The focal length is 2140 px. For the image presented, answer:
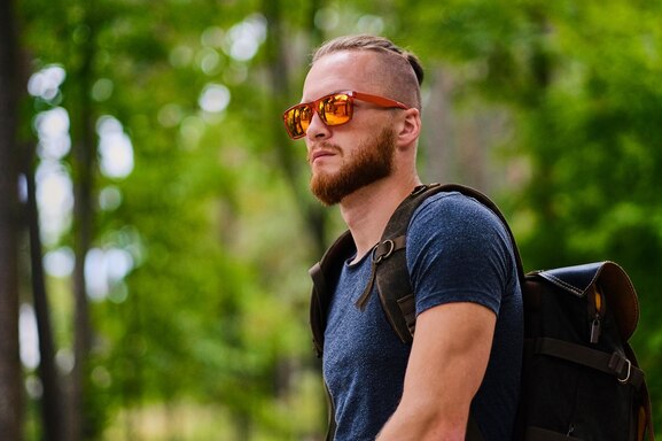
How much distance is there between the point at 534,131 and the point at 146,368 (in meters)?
16.0

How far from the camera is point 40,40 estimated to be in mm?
22751

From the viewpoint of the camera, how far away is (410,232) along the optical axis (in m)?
4.77

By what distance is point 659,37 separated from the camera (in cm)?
2087

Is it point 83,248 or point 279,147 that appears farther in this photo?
point 279,147

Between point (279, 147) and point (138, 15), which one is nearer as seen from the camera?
point (138, 15)

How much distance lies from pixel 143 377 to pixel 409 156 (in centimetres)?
3477

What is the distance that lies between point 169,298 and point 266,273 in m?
34.9

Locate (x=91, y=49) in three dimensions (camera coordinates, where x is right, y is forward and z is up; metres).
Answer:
(-2.70, 24.09, 1.92)

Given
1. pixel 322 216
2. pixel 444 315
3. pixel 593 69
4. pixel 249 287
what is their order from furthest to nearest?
1. pixel 249 287
2. pixel 322 216
3. pixel 593 69
4. pixel 444 315

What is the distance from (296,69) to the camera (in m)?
40.2

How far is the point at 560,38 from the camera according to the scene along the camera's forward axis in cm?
2503

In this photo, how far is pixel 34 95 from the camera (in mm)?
21970

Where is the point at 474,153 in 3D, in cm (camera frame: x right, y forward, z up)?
(311, 4641, 146)

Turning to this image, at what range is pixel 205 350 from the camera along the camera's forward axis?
48.2 m

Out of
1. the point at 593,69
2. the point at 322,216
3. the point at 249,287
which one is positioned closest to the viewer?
the point at 593,69

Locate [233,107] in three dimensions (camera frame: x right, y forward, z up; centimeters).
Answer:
(-163, 3581, 189)

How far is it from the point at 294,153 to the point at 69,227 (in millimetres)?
4292

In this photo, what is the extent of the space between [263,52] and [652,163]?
47.1 ft

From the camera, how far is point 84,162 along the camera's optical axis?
2749 centimetres

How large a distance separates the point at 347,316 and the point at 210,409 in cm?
4953

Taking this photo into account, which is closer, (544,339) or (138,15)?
(544,339)

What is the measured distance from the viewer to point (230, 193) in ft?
156
